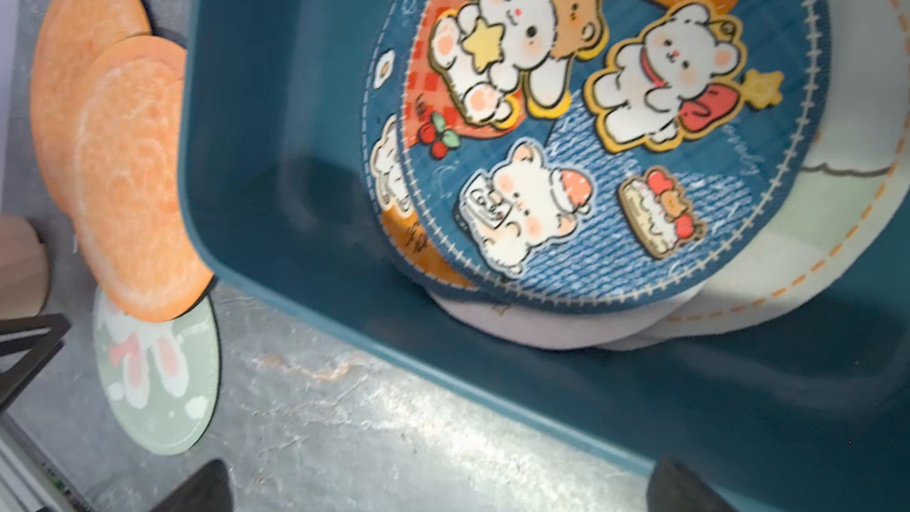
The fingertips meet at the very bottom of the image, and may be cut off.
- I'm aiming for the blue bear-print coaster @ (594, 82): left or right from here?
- right
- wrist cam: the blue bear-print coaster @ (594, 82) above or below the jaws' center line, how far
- 62 mm up
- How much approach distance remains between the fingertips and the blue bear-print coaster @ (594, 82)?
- 130 mm
